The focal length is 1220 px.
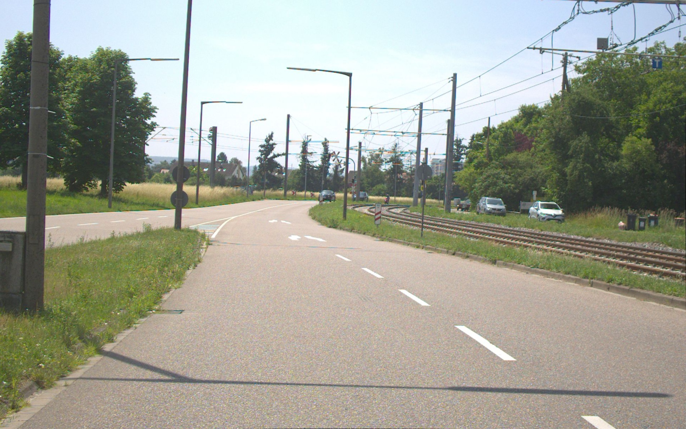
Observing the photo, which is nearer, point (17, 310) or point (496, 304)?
point (17, 310)

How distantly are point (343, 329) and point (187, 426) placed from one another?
625 centimetres

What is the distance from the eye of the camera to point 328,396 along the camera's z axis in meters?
9.31

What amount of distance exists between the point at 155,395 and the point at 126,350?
8.74ft

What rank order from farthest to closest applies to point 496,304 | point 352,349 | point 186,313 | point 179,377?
1. point 496,304
2. point 186,313
3. point 352,349
4. point 179,377

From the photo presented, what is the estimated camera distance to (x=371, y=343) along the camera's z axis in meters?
12.8

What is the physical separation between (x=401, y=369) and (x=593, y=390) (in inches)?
69.4

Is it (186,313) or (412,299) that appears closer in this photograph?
(186,313)

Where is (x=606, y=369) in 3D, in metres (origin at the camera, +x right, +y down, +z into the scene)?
(2.37, 1.40, 10.89)

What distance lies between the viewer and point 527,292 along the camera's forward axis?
20414 mm

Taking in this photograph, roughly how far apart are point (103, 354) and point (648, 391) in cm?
495

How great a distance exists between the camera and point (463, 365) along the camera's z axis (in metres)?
11.1

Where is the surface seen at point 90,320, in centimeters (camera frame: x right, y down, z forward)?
(-257, 112, 1257)

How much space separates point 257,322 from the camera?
14.7 meters

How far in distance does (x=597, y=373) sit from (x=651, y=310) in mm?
6981

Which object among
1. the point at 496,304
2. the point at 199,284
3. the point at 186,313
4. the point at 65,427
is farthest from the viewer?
the point at 199,284

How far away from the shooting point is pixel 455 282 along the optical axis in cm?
2225

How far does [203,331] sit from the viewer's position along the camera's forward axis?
1364 cm

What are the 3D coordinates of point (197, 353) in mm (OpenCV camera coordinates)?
(-1363, 1351, 11619)

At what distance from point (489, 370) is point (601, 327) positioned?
4.44 metres

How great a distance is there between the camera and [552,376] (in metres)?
10.6

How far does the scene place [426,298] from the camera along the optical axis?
18475mm

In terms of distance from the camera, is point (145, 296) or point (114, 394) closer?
point (114, 394)
